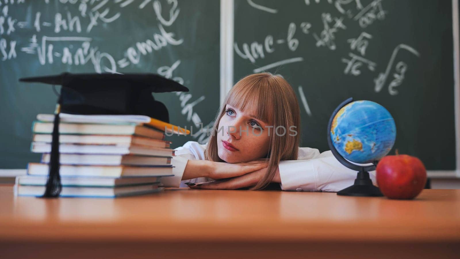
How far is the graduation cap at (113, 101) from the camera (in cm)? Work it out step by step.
Edges: (20, 81), (177, 82)
Real span ≈ 35.9 cm
Span in the image = √((177 − 20)² + (82 − 81)²) = 157 px
Focal length ≈ 350 px
Distance from the camera = focal length × real span / span in the image = 350 × 35.9 / 157 = 80.0 cm
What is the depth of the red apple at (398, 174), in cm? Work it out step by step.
Edges: (375, 177), (426, 177)
Real span ≈ 11.7 cm
Span in the image = 426 − 375 = 51 px
Distance from the camera = focal length × real span / span in the image = 350 × 11.7 / 51 = 80.3 cm
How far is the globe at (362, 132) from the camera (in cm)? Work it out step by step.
Edges: (329, 132), (396, 132)
Real span ≈ 18.2 cm
Span in the image = 396 − 329 = 67 px
Distance from the camera = focal length × real span / span in the image = 350 × 18.2 / 67 = 95.1 cm
